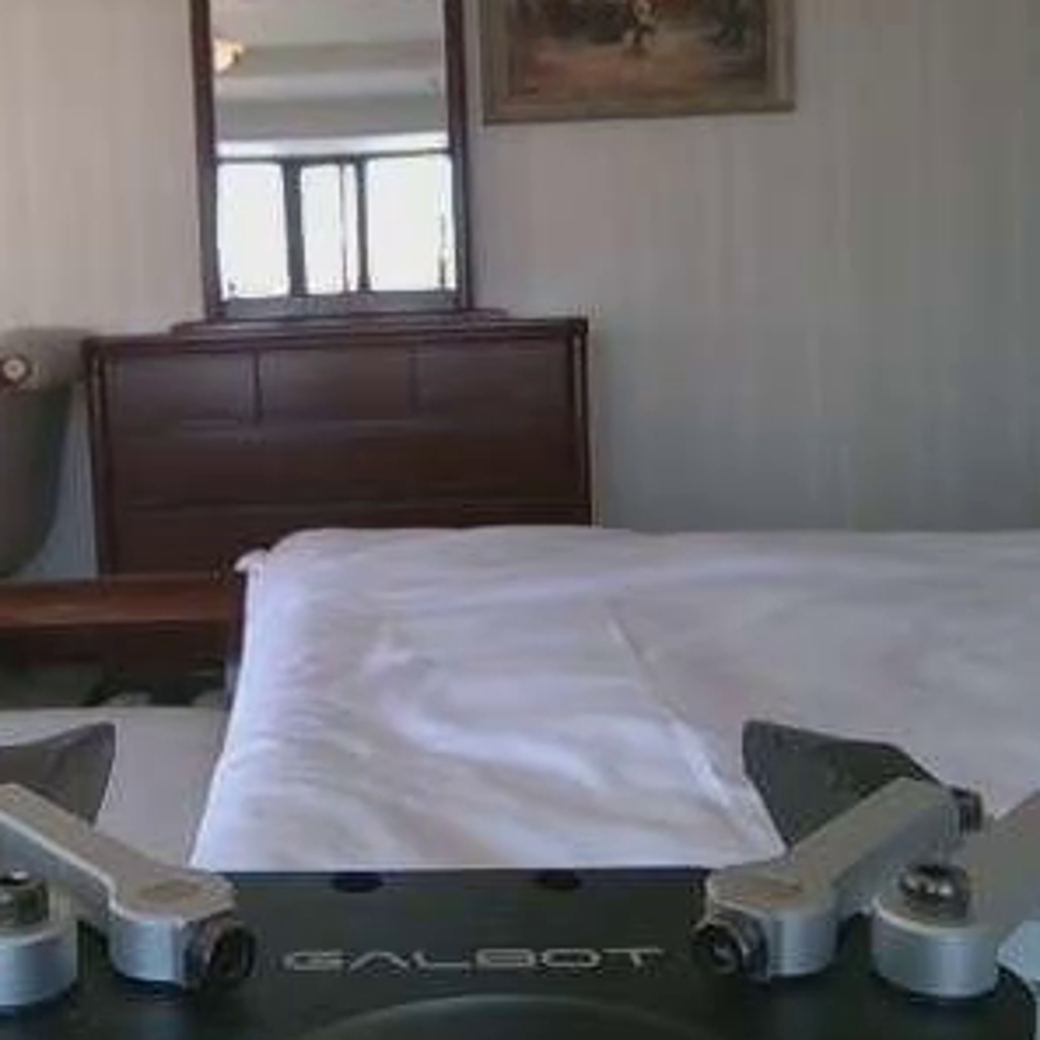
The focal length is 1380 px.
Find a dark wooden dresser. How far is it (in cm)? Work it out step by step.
Pixel: (246, 435)
Opposite edges: (92, 452), (585, 432)
Size in the image = √((585 − 92)² + (452 − 432)²) = 493 px
True size ≈ 112.5 cm
Depth = focal length × true size ÷ size in the image = 1380 × 112.5 ÷ 493 = 314.9 cm
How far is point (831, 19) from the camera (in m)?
3.515
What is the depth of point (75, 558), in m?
3.544
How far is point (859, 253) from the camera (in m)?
3.564
